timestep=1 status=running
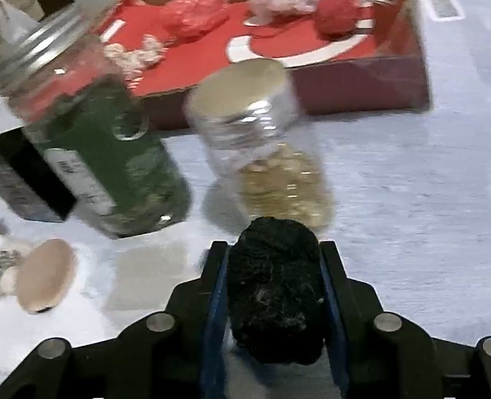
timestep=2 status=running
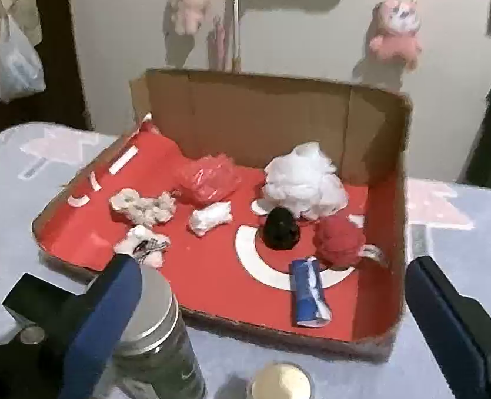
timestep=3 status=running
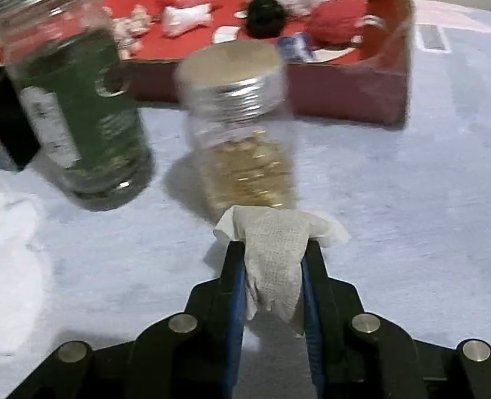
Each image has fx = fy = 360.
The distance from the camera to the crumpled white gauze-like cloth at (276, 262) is 110 mm.
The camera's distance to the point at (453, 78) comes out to 234 mm.
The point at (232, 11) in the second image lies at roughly 1206 mm from the camera.
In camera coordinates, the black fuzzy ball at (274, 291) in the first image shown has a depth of 98 mm.
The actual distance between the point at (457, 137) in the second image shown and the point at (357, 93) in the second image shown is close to 1081 mm.
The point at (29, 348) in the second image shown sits 68 mm from the camera.
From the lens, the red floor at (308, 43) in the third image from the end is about 279 mm away.
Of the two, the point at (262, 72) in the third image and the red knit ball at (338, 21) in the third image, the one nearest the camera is the point at (262, 72) in the third image.
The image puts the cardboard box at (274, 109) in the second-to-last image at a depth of 448 mm.
